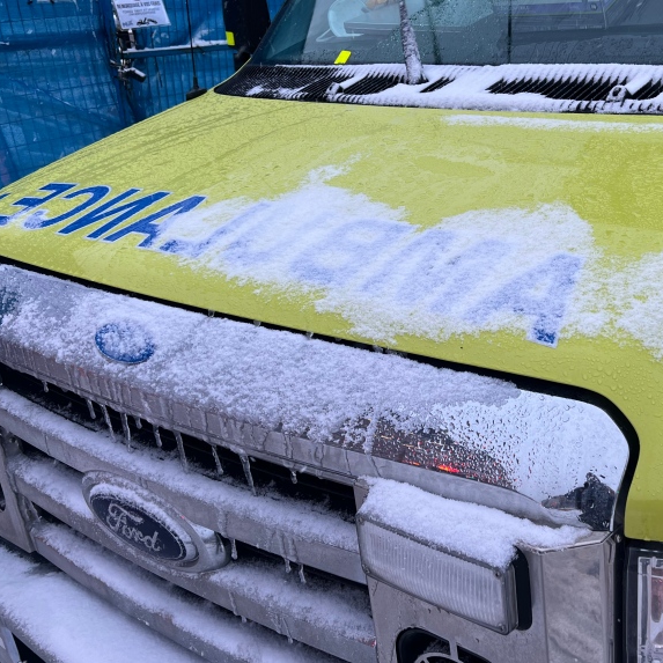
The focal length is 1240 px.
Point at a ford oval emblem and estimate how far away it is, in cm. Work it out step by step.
Pixel: (149, 527)
Edge pixels: (82, 487), (220, 566)
Apparent span = √((220 − 82)² + (566 − 487)²) = 159 px
Real span ≈ 23.4 cm
Depth = focal length × real span ÷ apparent span = 1240 × 23.4 ÷ 159 = 182.5 cm
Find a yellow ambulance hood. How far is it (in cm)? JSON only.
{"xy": [557, 266], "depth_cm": 164.2}
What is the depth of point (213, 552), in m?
1.75
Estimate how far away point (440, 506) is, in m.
1.48
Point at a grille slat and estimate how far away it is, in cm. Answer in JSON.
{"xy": [200, 492], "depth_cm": 172.7}
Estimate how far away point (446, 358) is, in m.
1.55
